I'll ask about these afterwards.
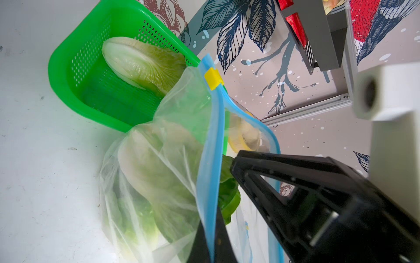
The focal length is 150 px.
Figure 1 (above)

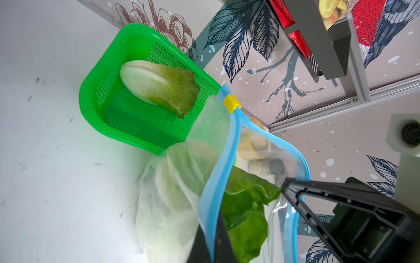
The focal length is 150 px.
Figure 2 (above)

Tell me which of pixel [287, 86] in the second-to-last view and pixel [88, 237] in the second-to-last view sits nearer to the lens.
Pixel [88, 237] in the second-to-last view
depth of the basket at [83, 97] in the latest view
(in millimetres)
229 mm
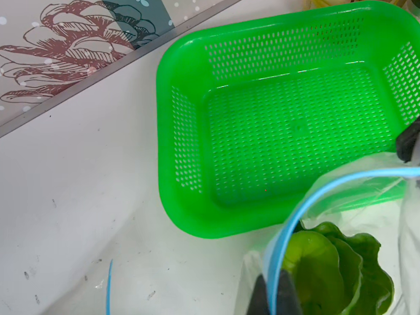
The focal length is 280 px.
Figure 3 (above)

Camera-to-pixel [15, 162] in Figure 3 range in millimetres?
522 mm
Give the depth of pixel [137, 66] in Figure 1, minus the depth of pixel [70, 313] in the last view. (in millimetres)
-124 mm
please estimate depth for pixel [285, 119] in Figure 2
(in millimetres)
892 mm
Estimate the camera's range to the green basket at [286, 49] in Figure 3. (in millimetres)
417 mm
